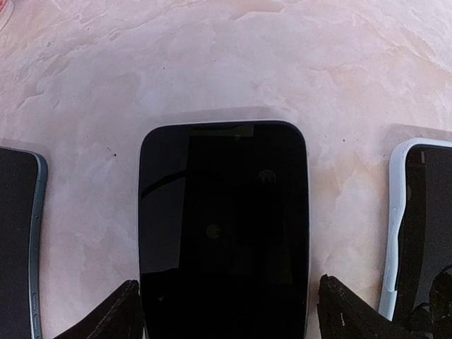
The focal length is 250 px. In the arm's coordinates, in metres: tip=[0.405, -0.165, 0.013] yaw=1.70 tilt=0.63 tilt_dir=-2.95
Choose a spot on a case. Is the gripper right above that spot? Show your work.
Case: pixel (393, 234)
Spot straight below the gripper: (229, 293)
Error right in the picture ≈ 0.072 m
Error up in the picture ≈ 0.020 m
Picture right, in the arm's axes = (cos(yaw), sin(yaw)) = (cos(1.70), sin(1.70)) = (-0.129, 0.992)
Picture up, in the arm's axes = (-sin(yaw), cos(yaw)) = (-0.992, -0.129)
Move = error right * picture right + error up * picture up = 0.072 * (-0.129, 0.992) + 0.020 * (-0.992, -0.129) = (-0.029, 0.069) m
Target = tip + move = (0.405, -0.165) + (-0.029, 0.069) = (0.376, -0.096) m
Length of the move = sqrt((-0.029)^2 + 0.069^2) = 0.075 m
Lined up (within 0.02 m)? 0.075 >= 0.02, so no
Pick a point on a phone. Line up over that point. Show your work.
Phone: pixel (224, 226)
Spot straight below the gripper: (229, 293)
Error right in the picture ≈ -0.001 m
Error up in the picture ≈ 0.028 m
Picture right, in the arm's axes = (cos(yaw), sin(yaw)) = (cos(1.70), sin(1.70)) = (-0.129, 0.992)
Picture up, in the arm's axes = (-sin(yaw), cos(yaw)) = (-0.992, -0.129)
Move = error right * picture right + error up * picture up = -0.001 * (-0.129, 0.992) + 0.028 * (-0.992, -0.129) = (-0.028, -0.005) m
Target = tip + move = (0.405, -0.165) + (-0.028, -0.005) = (0.377, -0.170) m
Length of the move = sqrt((-0.028)^2 + (-0.005)^2) = 0.028 m
Lined up before moving (within 0.02 m)? 0.028 >= 0.02, so no
